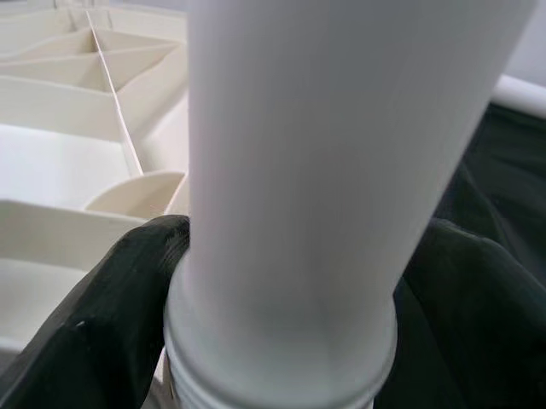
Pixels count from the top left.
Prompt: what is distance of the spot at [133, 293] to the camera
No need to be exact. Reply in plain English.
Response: The spot at [133, 293] has a depth from the camera of 6 centimetres.

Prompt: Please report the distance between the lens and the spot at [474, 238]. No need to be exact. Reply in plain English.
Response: The spot at [474, 238] appears at a camera distance of 7 centimetres.

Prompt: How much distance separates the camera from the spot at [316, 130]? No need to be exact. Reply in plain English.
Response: The scene depth at the spot at [316, 130] is 5 centimetres.

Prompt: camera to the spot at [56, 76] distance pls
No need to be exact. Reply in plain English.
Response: Looking through the camera, the spot at [56, 76] is about 23 centimetres away.

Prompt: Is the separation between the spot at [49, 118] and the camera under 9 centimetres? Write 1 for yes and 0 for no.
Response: 0

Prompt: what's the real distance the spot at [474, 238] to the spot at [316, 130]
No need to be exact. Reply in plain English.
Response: Going straight from the spot at [474, 238] to the spot at [316, 130] covers 4 centimetres.

